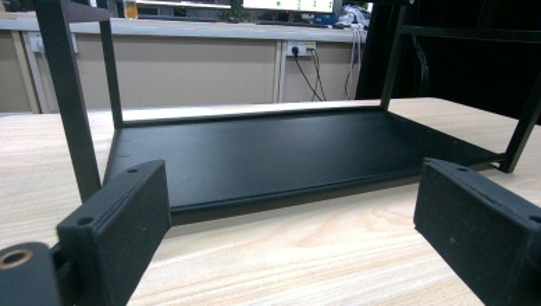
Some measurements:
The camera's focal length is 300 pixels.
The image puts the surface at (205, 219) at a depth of 205 millimeters.
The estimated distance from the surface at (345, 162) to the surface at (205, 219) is 142 millimeters.
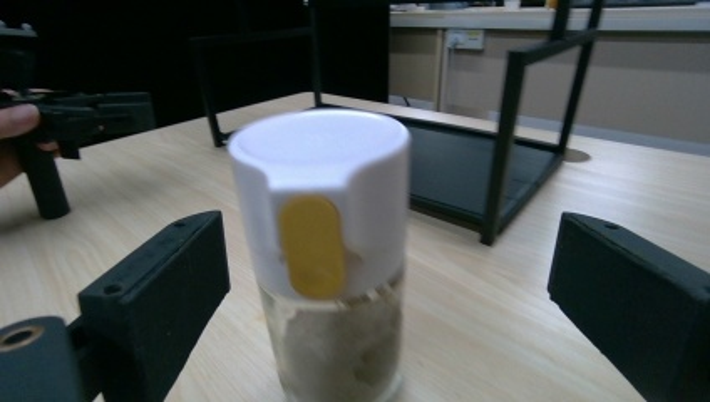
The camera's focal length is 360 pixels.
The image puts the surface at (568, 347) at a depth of 207 millimeters.
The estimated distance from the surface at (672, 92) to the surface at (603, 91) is 183 millimeters.
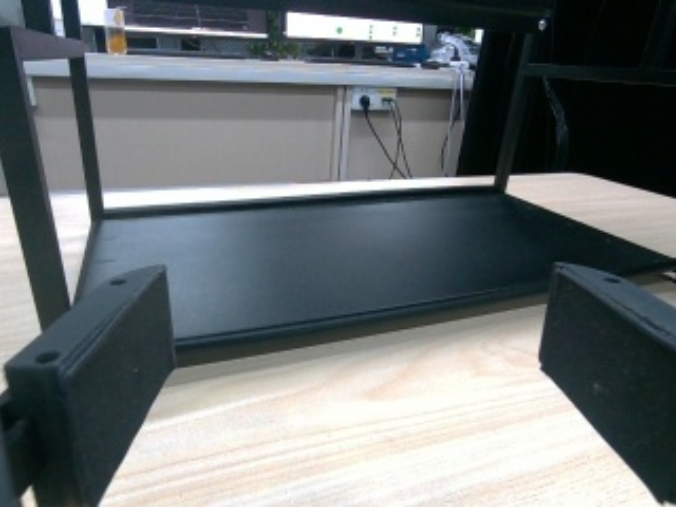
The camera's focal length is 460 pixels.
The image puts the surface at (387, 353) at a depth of 218 millimeters.
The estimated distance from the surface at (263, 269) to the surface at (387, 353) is 90 millimeters.
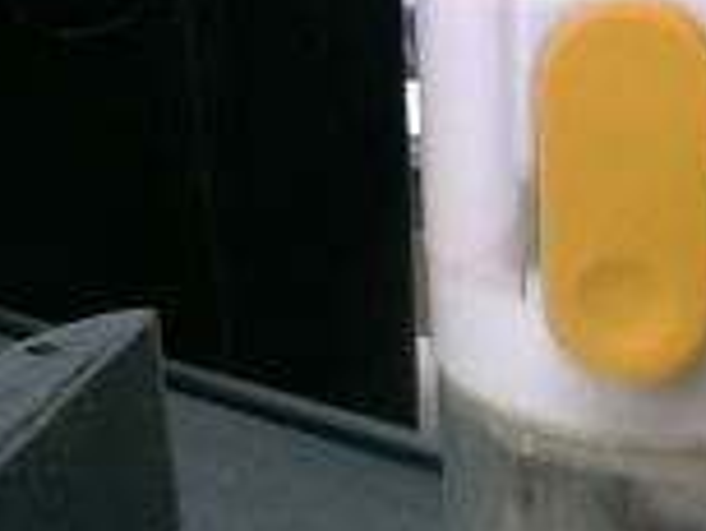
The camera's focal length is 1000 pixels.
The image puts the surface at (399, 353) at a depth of 1714 millimeters.
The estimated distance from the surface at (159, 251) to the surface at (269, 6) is 364 millimeters.
